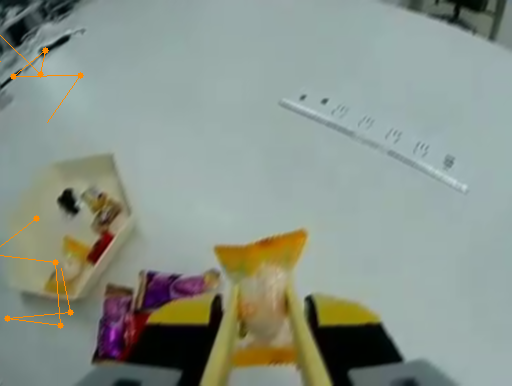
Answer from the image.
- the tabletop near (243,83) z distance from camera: 47 centimeters.
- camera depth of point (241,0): 77 centimeters.
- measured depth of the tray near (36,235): 32 centimeters.
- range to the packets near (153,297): 26 centimeters.
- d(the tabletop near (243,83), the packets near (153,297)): 36 centimeters.
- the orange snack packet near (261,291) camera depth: 12 centimeters.
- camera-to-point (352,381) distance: 6 centimeters.
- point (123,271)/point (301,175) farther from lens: Point (301,175).
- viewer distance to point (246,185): 34 centimeters.
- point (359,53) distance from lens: 50 centimeters.
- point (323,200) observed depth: 31 centimeters.
